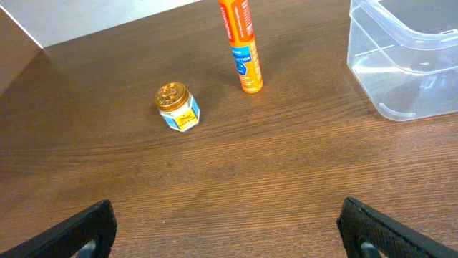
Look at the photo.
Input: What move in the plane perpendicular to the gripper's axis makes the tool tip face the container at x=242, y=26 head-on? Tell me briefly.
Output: 1.3 cm to the right and 6.3 cm up, roughly.
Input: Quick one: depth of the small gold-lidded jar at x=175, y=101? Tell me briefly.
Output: It's about 26.1 cm away.
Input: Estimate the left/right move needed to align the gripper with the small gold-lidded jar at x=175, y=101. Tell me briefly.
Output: Estimate: 6.1 cm to the left.
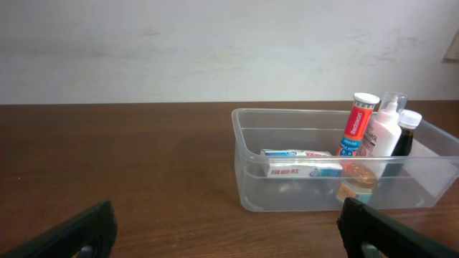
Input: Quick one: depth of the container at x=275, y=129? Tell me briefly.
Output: It's about 38.5 cm away.
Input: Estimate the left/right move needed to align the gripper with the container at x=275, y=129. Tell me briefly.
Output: Estimate: 7.4 cm to the right.
